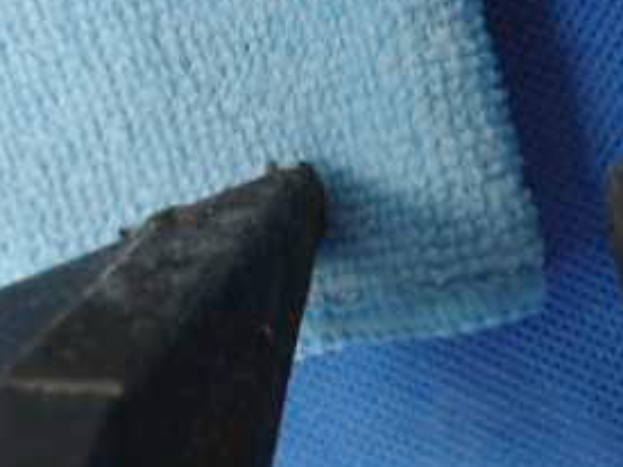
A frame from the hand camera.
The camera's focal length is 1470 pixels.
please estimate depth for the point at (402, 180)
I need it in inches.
6.2
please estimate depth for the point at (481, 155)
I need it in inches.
6.2
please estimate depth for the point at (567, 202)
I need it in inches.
6.3
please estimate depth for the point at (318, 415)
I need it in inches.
6.6
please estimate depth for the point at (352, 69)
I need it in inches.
6.3
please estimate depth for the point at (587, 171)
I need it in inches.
6.2
